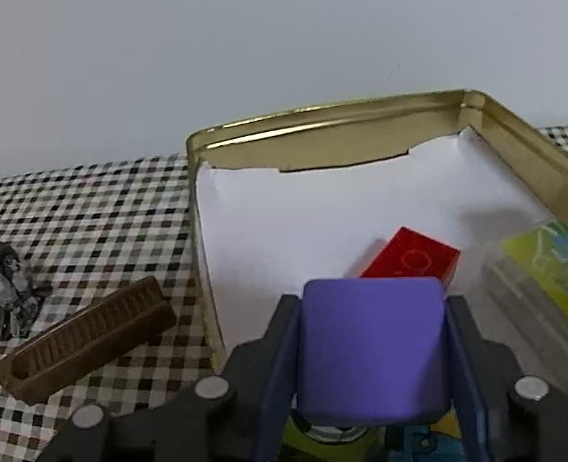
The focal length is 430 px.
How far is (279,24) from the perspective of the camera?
262mm

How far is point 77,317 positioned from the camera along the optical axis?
0.608ft

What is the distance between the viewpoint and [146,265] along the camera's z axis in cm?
22.9

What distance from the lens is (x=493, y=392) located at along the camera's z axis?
7.2 centimetres

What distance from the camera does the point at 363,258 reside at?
21.2cm

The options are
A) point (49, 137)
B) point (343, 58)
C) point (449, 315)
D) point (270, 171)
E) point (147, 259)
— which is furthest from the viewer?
point (49, 137)

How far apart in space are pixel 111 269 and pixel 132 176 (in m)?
0.09

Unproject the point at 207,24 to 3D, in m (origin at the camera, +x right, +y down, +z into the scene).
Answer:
(-0.057, -0.135, 0.261)

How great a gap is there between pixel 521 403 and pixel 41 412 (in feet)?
0.64

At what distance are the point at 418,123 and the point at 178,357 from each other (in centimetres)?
20.2

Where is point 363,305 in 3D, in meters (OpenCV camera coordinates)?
(0.020, 0.019, 0.108)

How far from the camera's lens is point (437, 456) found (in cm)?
10.6

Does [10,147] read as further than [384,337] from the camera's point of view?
Yes

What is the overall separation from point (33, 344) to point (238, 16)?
22.9 cm

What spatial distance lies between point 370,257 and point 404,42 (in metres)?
0.16

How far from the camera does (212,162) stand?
0.24 m

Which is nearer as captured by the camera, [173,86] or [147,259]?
[147,259]

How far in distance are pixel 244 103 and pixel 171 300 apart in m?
0.16

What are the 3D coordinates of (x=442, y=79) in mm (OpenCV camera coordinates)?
(116, -113, 288)

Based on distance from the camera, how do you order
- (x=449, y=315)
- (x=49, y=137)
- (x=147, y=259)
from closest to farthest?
1. (x=449, y=315)
2. (x=147, y=259)
3. (x=49, y=137)

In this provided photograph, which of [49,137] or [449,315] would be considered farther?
[49,137]

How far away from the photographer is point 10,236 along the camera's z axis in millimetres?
258

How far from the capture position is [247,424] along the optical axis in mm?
74
